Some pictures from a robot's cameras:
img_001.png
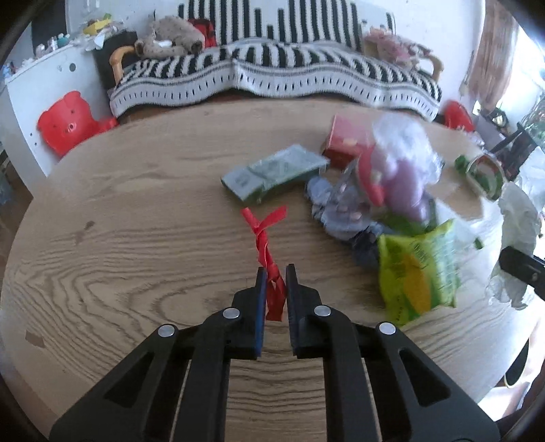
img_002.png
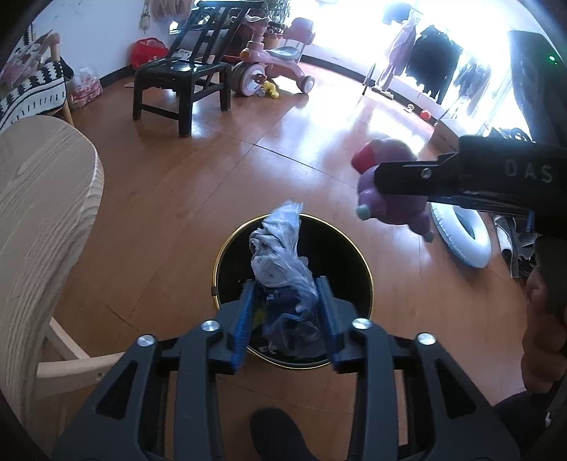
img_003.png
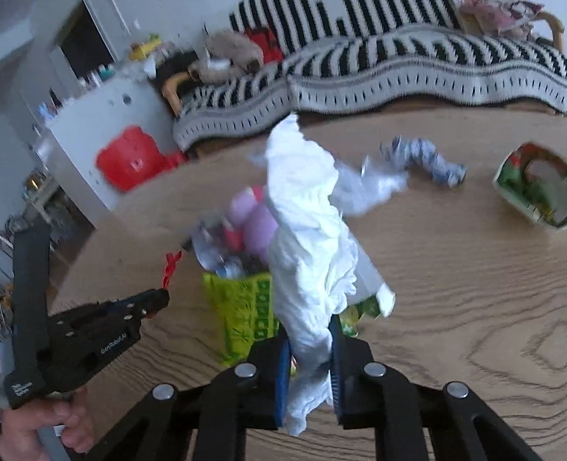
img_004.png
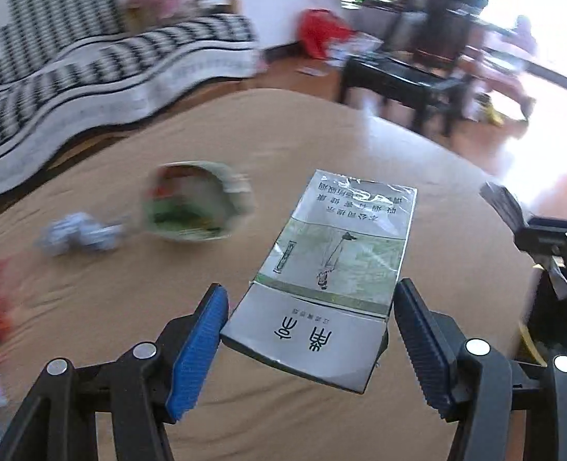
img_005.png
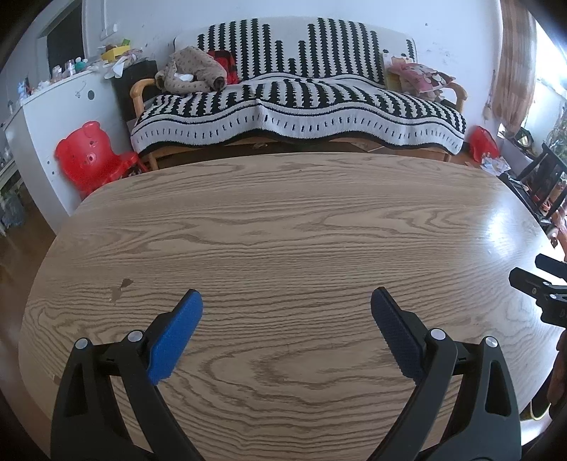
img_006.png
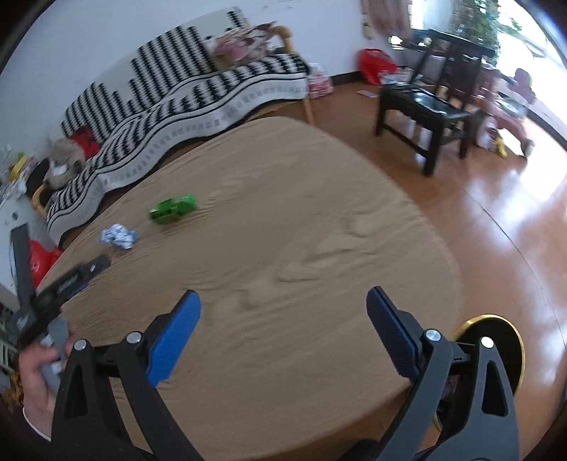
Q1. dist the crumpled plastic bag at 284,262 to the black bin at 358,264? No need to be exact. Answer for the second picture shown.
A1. ~27cm

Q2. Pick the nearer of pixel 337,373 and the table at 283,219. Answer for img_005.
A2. pixel 337,373

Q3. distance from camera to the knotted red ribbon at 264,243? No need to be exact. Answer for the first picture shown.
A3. ~14cm

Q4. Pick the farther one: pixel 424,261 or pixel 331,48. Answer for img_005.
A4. pixel 331,48

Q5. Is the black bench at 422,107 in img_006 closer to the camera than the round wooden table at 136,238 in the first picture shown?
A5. no

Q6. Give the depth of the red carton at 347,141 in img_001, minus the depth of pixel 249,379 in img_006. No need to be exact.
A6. 8cm

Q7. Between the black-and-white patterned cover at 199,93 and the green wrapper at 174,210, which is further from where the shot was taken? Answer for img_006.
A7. the black-and-white patterned cover

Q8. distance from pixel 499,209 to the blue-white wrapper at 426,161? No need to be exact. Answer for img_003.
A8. ~9cm

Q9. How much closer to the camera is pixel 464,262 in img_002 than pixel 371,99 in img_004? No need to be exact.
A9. 71cm

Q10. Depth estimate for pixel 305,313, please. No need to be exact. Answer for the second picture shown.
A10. ~11cm

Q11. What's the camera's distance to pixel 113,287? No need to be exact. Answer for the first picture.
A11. ~15cm

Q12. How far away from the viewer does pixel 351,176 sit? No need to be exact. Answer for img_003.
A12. ~24cm

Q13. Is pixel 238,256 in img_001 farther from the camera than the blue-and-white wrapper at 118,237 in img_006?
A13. no

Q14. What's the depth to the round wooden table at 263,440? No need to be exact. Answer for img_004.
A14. ~17cm

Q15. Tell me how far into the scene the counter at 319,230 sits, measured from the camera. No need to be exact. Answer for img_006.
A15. ~23cm

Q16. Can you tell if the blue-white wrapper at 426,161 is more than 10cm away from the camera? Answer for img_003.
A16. yes

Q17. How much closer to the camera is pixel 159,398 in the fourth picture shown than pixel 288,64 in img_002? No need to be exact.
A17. 111cm

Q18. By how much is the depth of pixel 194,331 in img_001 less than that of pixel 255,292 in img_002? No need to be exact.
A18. 4cm

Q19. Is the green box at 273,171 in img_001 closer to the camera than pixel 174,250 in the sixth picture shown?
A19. yes

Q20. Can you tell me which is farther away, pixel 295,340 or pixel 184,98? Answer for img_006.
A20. pixel 184,98

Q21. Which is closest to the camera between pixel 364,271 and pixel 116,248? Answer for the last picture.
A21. pixel 364,271

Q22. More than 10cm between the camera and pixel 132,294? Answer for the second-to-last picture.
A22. yes

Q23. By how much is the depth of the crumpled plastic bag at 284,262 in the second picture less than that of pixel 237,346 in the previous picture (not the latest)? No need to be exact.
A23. 6cm

